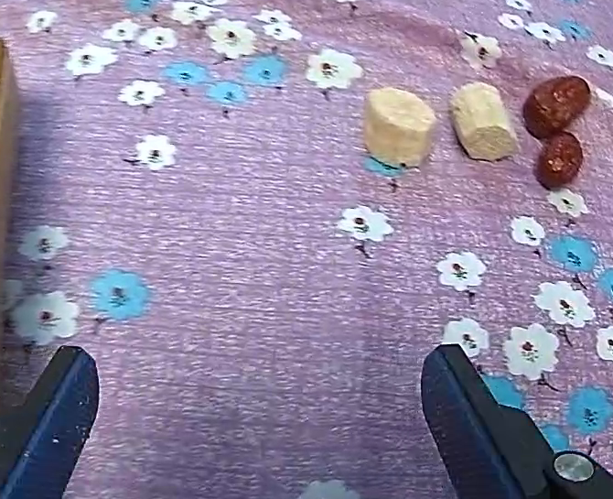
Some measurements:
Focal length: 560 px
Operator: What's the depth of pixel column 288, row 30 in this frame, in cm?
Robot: Approximately 28.8 cm.
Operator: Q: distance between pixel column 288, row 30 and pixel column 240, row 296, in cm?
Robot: Approximately 15.6 cm.
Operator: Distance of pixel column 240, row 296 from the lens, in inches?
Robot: Approximately 8.3 in.
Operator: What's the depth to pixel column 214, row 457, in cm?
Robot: Approximately 17.6 cm.
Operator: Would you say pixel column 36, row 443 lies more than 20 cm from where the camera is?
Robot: Nope.
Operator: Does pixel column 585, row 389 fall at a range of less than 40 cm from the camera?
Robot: Yep.
